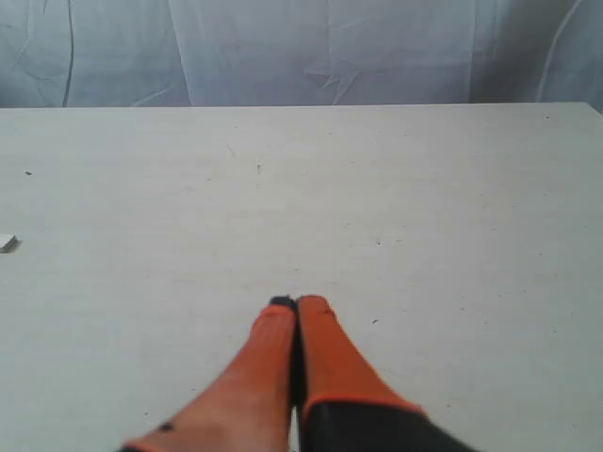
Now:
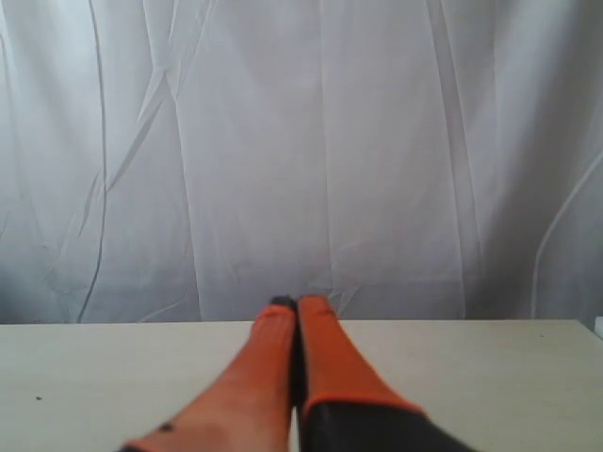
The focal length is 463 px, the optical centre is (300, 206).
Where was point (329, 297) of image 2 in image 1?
[325, 84]
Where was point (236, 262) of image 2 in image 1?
[224, 44]
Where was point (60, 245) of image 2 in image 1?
[26, 23]
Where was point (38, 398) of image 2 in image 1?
[28, 174]
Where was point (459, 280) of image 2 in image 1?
[467, 63]
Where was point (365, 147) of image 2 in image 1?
out of view
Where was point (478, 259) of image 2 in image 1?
[491, 39]
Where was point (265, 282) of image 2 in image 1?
[256, 67]
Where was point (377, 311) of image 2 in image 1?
[375, 99]
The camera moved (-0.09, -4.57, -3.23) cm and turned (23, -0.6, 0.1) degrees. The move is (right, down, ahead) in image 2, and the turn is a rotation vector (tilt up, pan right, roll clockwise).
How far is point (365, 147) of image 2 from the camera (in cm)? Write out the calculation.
In image 1: out of view, so can't triangulate
Estimated depth ≈ 74.6 cm
